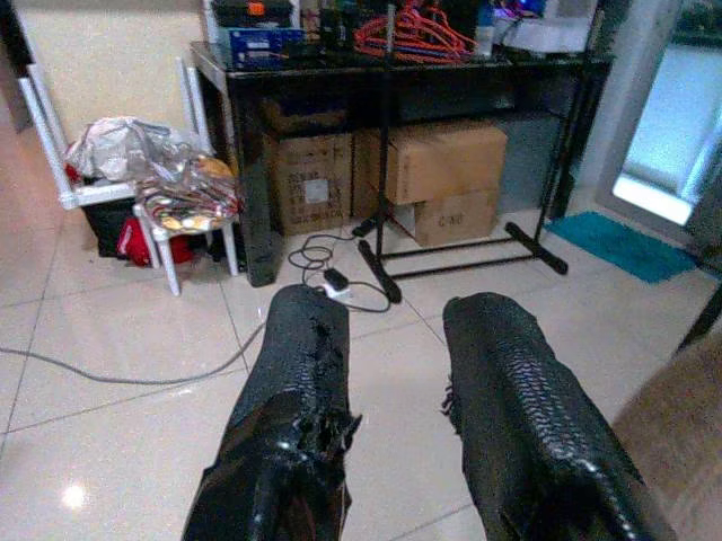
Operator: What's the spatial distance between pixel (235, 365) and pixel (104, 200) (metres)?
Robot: 0.77
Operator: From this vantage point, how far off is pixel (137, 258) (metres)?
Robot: 1.54
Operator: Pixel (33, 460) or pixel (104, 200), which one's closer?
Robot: pixel (33, 460)
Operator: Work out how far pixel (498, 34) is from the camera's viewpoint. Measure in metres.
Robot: 1.58
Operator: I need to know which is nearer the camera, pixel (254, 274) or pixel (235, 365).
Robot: pixel (235, 365)
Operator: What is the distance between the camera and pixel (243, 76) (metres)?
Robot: 1.17
